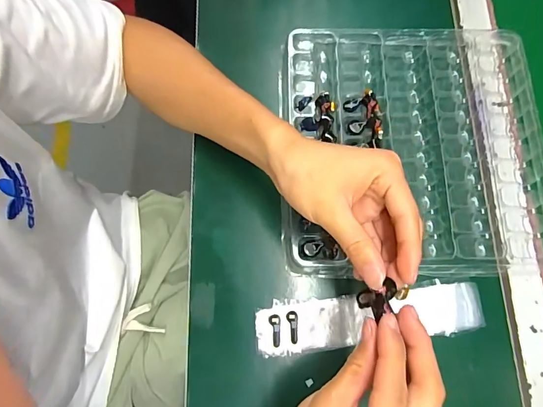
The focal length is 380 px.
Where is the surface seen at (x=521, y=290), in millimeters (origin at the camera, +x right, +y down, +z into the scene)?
(236, 82, 356)

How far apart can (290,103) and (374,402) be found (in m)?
0.272

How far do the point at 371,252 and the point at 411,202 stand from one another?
0.143 feet

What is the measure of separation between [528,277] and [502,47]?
25.4 centimetres

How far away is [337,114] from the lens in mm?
382

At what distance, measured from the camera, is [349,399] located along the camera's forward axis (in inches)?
9.21

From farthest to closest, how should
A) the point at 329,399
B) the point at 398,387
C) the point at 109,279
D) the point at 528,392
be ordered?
the point at 109,279, the point at 528,392, the point at 329,399, the point at 398,387

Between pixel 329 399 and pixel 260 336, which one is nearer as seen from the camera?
pixel 329 399

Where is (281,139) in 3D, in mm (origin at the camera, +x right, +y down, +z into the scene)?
(7, -48, 290)

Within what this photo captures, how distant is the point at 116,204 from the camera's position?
551 millimetres

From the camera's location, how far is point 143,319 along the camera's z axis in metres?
0.486

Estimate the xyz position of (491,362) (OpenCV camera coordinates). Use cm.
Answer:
(20.1, 14.5, 34.4)

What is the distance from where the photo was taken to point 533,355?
0.342 meters

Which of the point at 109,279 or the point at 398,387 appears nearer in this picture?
the point at 398,387

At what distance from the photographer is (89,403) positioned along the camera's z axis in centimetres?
48.7

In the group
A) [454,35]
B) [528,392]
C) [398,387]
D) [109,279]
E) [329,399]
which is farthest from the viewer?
[109,279]

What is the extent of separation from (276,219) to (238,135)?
0.383ft

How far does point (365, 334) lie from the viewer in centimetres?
24.5

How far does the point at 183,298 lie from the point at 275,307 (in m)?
0.212

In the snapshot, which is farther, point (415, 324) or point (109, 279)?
point (109, 279)

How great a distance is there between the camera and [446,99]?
391mm

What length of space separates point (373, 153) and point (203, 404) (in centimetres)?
26.9

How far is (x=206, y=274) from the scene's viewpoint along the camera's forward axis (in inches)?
14.30
